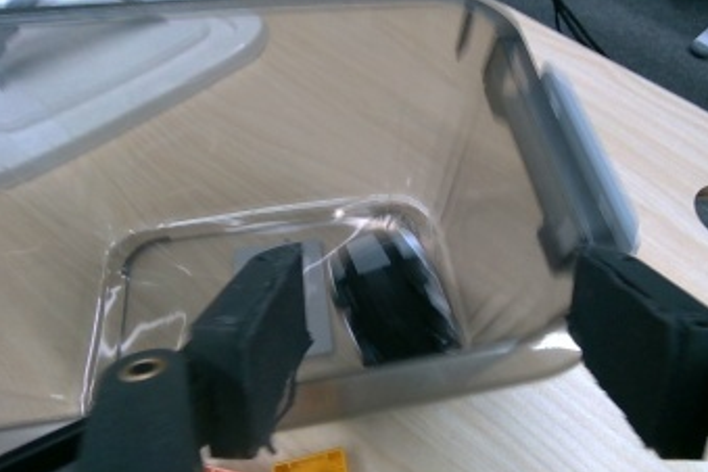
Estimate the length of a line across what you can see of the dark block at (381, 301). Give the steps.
Actual size: about 5.7 cm
Edges: (344, 319), (435, 277)
Size in the image = sqrt((435 - 344)^2 + (319 - 277)^2) = 100 px
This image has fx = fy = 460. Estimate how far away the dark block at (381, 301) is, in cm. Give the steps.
Distance = focal length * actual size / size in the image = 460 * 5.7 / 100 = 26.2 cm
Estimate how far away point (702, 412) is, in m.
0.068
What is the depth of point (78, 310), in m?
0.248
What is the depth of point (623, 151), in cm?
32.9
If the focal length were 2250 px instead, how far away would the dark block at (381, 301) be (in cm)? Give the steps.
Distance = focal length * actual size / size in the image = 2250 * 5.7 / 100 = 128.2 cm
